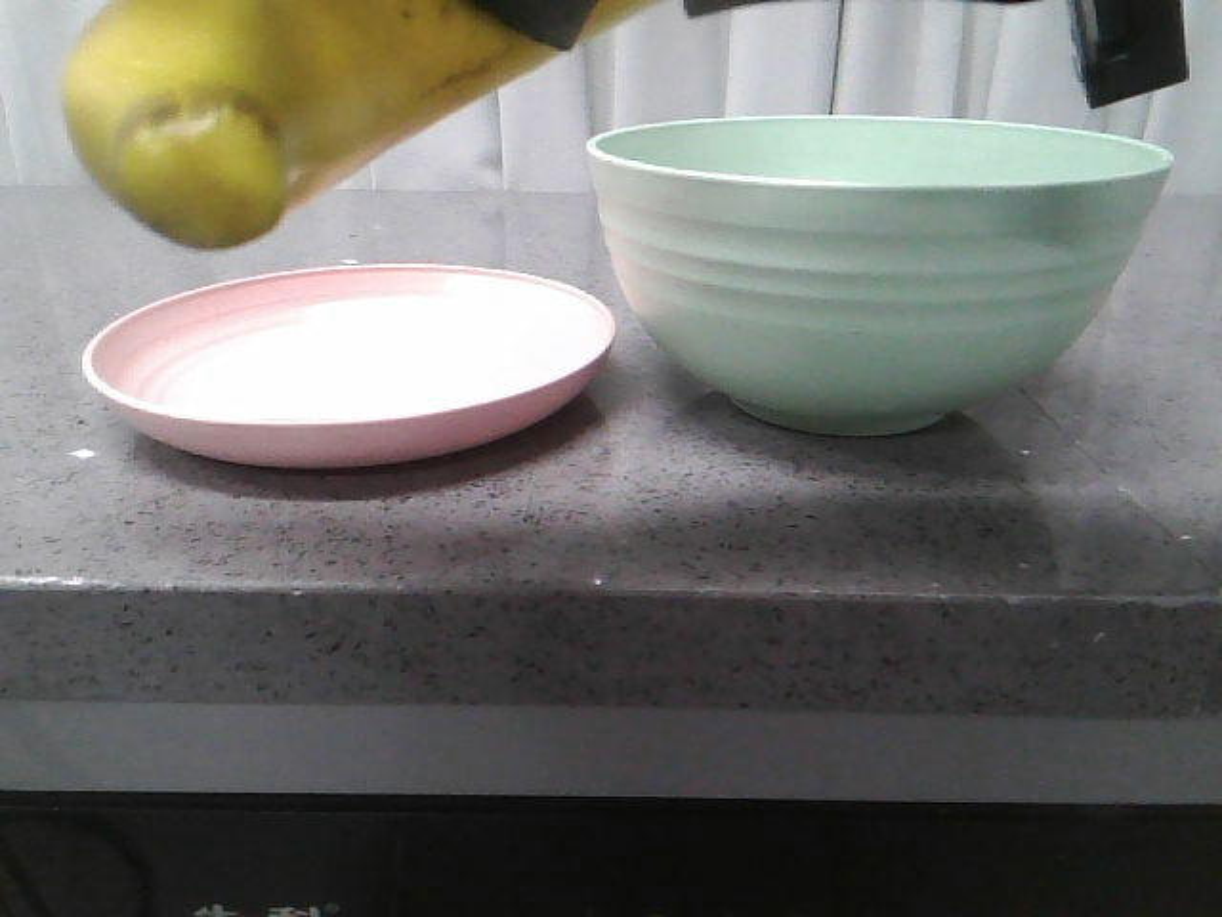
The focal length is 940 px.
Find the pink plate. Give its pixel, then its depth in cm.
(224, 369), 40.0 cm
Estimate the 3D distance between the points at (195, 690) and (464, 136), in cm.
65.2
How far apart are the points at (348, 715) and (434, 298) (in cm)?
22.9
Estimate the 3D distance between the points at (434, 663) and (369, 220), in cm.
67.4
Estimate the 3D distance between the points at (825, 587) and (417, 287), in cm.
28.3
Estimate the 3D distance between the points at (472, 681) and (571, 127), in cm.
65.0
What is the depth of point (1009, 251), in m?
0.263
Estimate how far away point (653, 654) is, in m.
0.258
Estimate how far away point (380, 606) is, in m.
0.253
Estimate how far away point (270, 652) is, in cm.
26.1
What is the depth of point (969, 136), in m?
0.407
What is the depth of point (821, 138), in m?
0.430
